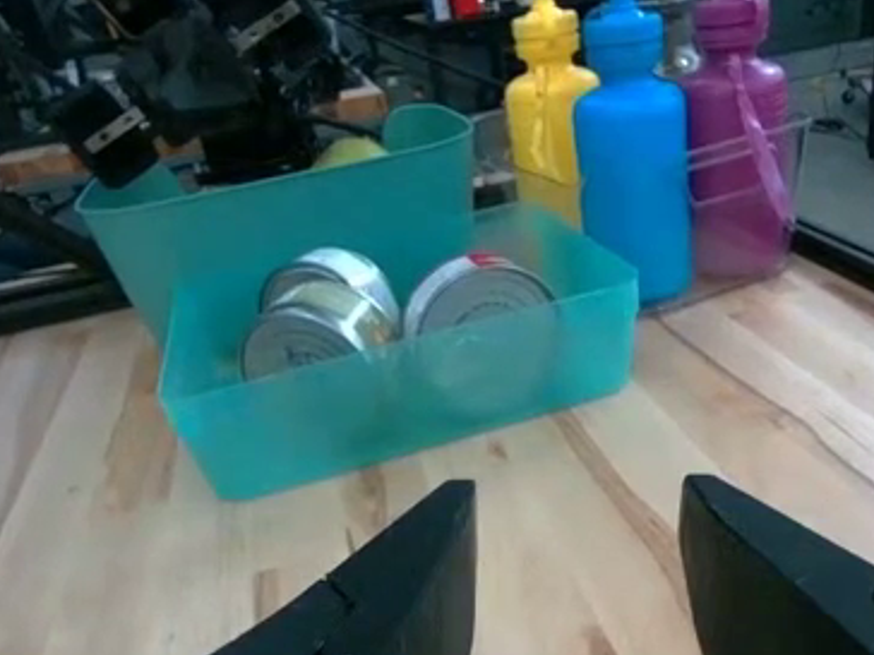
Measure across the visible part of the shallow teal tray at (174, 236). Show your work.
True span ~ 24.4 cm
Opposite edges: (114, 265), (470, 178)
Apparent span = sqrt((470 - 114)**2 + (265 - 178)**2) = 366 px
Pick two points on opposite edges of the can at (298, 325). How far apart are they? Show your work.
True span ~ 7.1 cm
Opposite edges: (248, 338), (379, 305)
Apparent span = sqrt((379 - 248)**2 + (338 - 305)**2) = 135 px
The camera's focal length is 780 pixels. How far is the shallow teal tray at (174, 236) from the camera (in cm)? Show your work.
Depth = focal length * true span / apparent span = 780 * 24.4 / 366 = 52.0 cm
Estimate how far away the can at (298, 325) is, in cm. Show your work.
Depth = focal length * true span / apparent span = 780 * 7.1 / 135 = 41.0 cm
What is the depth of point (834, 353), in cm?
45.3
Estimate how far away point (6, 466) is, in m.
0.469
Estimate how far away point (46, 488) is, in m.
0.441
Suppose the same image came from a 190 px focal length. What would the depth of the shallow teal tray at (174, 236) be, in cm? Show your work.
Depth = focal length * true span / apparent span = 190 * 24.4 / 366 = 12.7 cm
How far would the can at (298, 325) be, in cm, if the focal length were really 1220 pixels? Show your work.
Depth = focal length * true span / apparent span = 1220 * 7.1 / 135 = 64.2 cm
